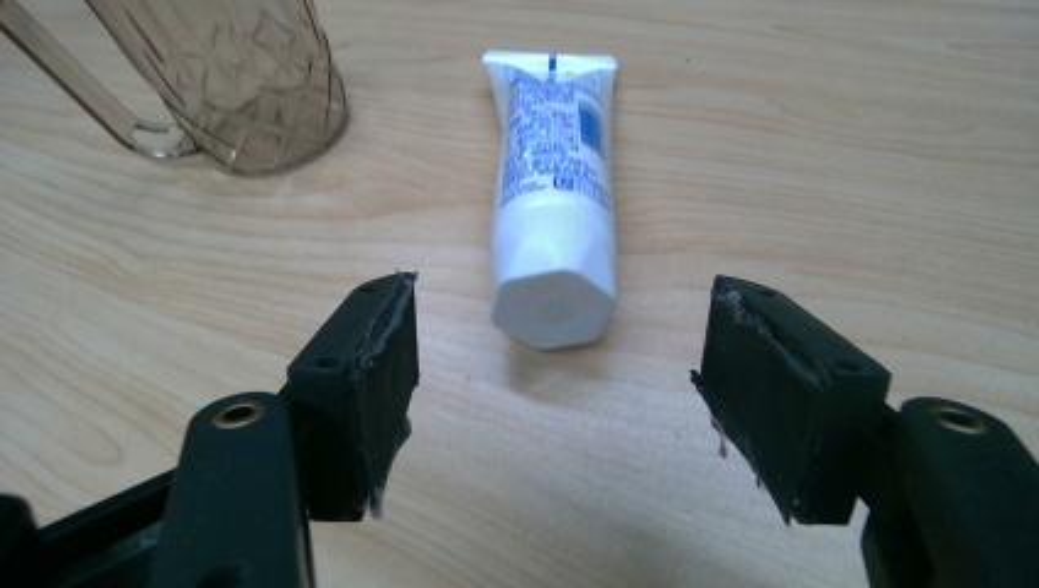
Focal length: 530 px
Query: Width of the white tube please. (Unit: m)
Result: ~0.035 metres
Query: From this vantage point, how far off is the white tube in m?
Result: ~0.153 metres
